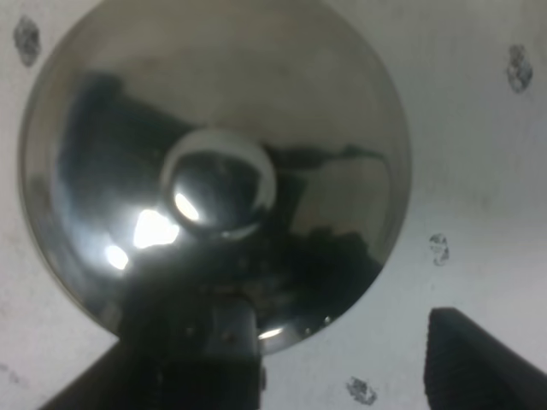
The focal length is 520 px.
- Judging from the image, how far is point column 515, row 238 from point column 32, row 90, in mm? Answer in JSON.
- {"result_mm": 178}
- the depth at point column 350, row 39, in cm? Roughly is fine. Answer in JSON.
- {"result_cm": 18}
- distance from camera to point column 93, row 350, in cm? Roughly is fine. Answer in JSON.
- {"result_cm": 20}
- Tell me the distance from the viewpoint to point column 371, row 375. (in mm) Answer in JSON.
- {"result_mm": 197}
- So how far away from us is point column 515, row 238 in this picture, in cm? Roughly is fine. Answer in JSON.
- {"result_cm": 19}
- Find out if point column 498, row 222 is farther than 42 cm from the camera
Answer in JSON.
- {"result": false}
